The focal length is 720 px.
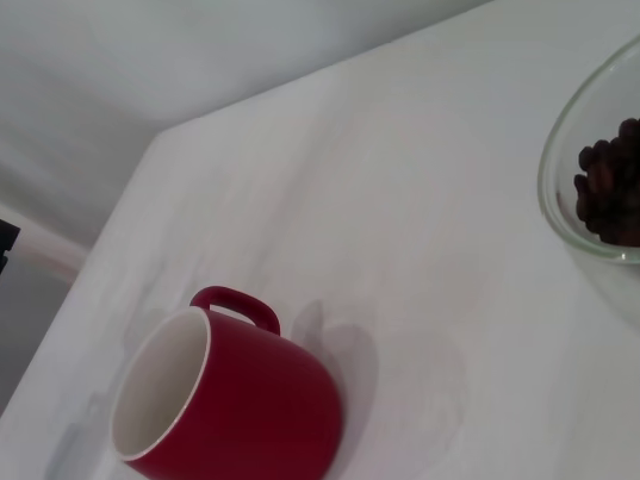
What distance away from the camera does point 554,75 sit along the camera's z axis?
355mm

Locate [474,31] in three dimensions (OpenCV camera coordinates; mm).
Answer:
(92, -124, 432)

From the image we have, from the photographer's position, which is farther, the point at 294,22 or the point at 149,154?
the point at 149,154

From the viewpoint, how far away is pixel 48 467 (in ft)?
1.955

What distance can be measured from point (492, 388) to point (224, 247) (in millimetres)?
304

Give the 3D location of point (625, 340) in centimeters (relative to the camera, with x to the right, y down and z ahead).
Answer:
(10.6, 3.5, 25.3)

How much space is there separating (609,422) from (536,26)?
227 millimetres

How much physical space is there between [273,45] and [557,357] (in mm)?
412

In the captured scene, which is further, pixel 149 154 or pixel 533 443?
pixel 149 154

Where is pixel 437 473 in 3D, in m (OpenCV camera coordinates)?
(0.047, 0.093, 0.285)

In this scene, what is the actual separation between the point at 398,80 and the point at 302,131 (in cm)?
10.1

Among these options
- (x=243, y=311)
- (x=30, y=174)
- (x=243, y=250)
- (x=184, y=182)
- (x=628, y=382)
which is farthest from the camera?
(x=30, y=174)

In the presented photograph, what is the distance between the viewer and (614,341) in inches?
10.09

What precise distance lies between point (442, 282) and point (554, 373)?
83 millimetres

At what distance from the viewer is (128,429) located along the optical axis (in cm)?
34.0

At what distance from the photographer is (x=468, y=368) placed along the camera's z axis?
300 mm

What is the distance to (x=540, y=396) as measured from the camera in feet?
0.878

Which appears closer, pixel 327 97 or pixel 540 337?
pixel 540 337

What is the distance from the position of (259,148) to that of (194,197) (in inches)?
3.73

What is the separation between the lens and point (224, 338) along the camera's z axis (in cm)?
31.6

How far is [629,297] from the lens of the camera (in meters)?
0.260

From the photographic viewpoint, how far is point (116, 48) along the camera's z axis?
69.5cm

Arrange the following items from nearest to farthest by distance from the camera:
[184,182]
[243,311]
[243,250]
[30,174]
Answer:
[243,311], [243,250], [184,182], [30,174]
